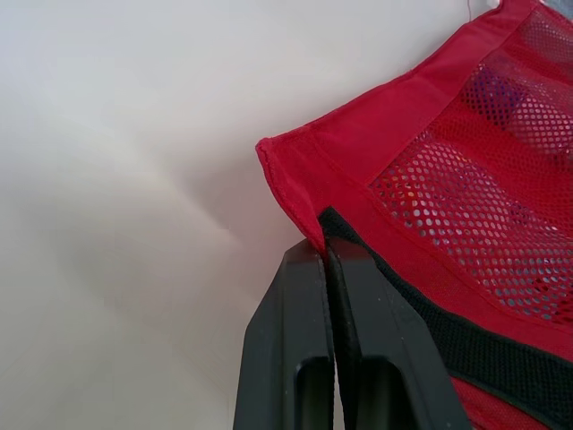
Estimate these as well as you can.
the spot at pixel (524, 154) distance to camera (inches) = 7
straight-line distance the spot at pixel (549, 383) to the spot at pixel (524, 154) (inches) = 5
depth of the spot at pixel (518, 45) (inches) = 9
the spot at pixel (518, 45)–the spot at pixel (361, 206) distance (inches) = 8
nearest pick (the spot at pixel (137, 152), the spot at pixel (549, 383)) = spot at pixel (549, 383)
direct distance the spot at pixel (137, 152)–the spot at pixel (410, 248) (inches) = 4
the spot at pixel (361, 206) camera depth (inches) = 5
